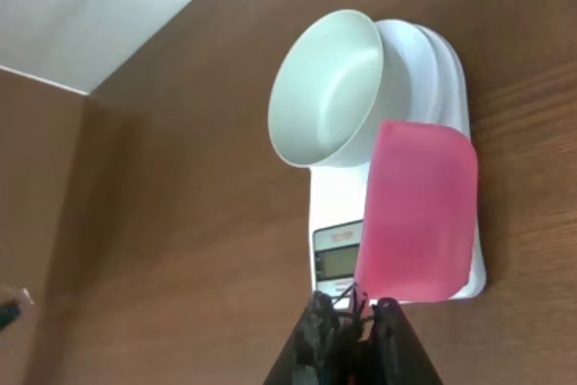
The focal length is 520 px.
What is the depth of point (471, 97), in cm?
38.3
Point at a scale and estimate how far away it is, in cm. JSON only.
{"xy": [422, 46], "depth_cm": 38.0}
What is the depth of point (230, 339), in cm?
49.9
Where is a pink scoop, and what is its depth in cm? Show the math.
Pixel: (416, 254)
Edges: (408, 300), (433, 125)
Size in pixels = sqrt((433 - 408)^2 + (300 - 125)^2) = 177 px
Actual size: about 3.9 cm
Depth = focal length * actual size / size in pixels = 520 * 3.9 / 177 = 11.5 cm
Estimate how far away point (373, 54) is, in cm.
40.4
